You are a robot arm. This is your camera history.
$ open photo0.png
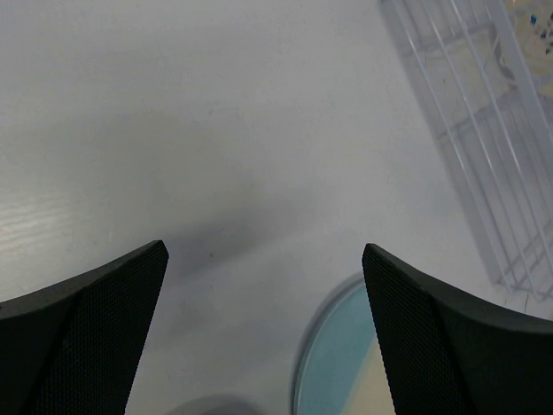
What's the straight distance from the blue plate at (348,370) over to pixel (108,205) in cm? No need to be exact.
About 24 centimetres
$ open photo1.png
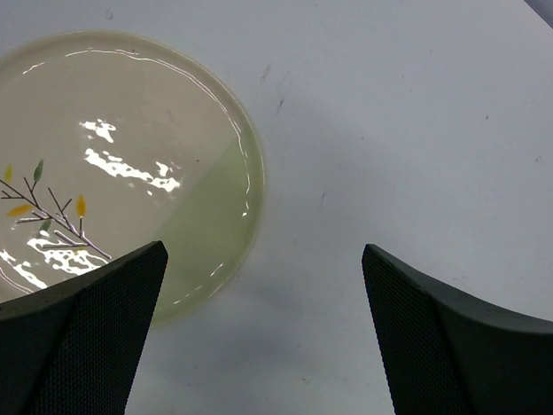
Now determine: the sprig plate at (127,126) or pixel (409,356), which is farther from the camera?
The sprig plate at (127,126)
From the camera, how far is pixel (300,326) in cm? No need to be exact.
About 29 centimetres
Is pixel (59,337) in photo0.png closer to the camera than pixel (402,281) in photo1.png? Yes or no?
Yes
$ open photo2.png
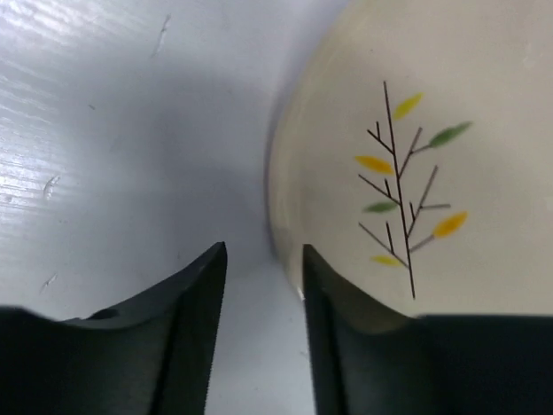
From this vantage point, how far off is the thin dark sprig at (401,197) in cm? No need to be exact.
About 17 centimetres
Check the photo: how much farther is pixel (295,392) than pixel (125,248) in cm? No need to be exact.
About 8 centimetres
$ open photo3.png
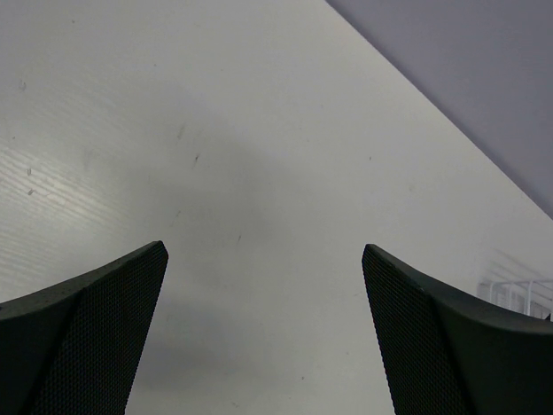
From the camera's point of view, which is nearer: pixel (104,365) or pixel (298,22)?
Pixel (104,365)
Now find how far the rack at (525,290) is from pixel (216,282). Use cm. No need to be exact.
About 56 centimetres
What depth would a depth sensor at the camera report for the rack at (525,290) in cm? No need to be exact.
About 59 centimetres
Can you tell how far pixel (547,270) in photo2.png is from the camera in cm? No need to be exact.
About 20 centimetres
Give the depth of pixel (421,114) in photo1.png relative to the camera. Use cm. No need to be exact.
About 33 centimetres
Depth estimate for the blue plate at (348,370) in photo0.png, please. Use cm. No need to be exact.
About 30 centimetres
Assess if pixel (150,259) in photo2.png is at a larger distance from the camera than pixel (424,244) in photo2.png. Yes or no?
No
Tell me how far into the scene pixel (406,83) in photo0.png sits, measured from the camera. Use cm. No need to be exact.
About 37 centimetres
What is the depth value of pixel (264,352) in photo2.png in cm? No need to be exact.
About 19 centimetres
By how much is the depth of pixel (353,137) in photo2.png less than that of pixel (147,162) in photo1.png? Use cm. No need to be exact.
10 centimetres
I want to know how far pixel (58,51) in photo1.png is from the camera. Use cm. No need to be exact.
About 24 centimetres
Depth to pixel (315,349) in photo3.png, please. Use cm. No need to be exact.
About 37 centimetres
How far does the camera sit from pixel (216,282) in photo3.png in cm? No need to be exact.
About 32 centimetres
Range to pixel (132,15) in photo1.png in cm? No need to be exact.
About 26 centimetres
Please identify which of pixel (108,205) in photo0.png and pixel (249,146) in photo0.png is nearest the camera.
Pixel (108,205) in photo0.png
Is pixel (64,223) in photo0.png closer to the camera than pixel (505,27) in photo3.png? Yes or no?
Yes
